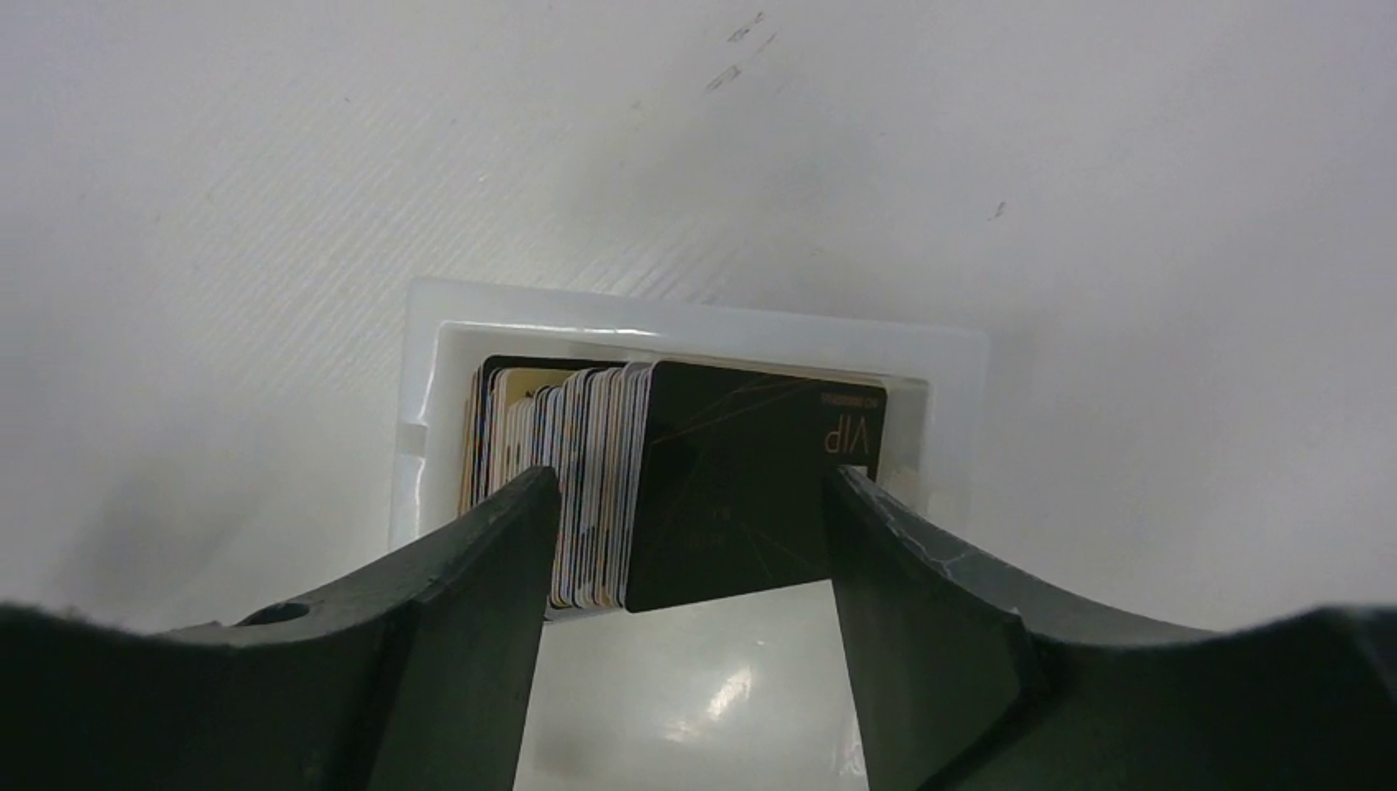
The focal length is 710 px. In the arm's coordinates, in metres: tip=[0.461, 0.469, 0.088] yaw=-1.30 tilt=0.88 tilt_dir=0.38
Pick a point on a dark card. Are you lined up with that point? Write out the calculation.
Dark card: at (748, 429)
Spot straight below the gripper: (687, 478)
Error right in the image: about 0.012 m
Error up in the image: about 0.010 m
Image right, in the arm's axes = (cos(yaw), sin(yaw)) = (cos(-1.30), sin(-1.30)) = (0.267, -0.964)
Image up, in the arm's axes = (-sin(yaw), cos(yaw)) = (0.964, 0.267)
Move = error right * image right + error up * image up = 0.012 * (0.267, -0.964) + 0.010 * (0.964, 0.267) = (0.013, -0.009) m
Goal = tip + move = (0.461, 0.469) + (0.013, -0.009) = (0.474, 0.460) m
Distance to move = sqrt(0.013^2 + (-0.009)^2) = 0.016 m
Lined up (within 0.02 m)? 0.016 < 0.02, so yes
